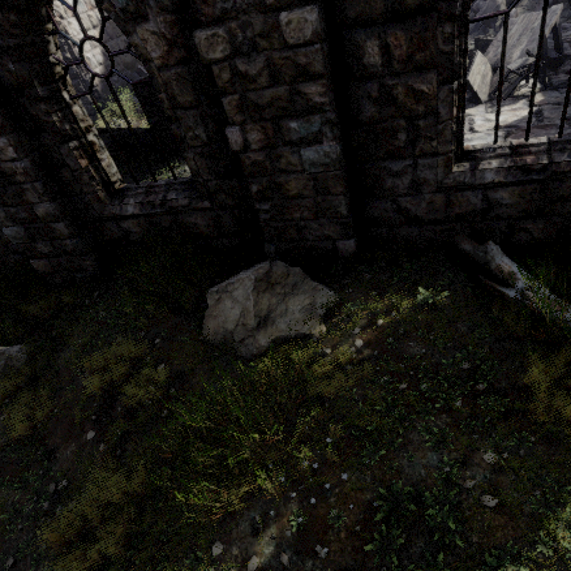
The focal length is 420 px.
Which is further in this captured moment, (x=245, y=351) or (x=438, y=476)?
(x=245, y=351)

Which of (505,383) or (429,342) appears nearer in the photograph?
(505,383)

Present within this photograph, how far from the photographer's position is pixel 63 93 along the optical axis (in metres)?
6.47

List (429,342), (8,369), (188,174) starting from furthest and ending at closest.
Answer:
(188,174) > (8,369) > (429,342)

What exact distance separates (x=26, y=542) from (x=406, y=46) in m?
6.92

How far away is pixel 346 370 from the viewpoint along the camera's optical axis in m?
4.68

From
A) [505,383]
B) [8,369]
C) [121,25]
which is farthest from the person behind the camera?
[8,369]

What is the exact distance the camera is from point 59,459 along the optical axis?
530cm

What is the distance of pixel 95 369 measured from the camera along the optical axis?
18.8 ft

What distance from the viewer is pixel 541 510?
284cm

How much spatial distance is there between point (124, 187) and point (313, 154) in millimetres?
3559

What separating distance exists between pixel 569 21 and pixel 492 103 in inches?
253

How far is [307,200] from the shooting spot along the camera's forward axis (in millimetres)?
5736

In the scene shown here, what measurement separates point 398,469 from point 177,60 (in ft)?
17.2

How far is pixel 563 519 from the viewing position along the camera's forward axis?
113 inches

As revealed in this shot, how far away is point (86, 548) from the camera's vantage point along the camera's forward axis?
13.6ft

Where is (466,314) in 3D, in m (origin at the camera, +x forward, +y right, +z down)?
(4.78, 2.14, 0.37)

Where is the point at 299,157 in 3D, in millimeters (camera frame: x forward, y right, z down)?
(5403, 194, -1543)

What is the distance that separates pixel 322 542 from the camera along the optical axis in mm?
3320

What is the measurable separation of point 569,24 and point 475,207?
38.5ft

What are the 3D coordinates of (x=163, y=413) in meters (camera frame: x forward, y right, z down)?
(4.82, -1.41, 1.53)

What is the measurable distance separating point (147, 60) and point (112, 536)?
5.34 meters
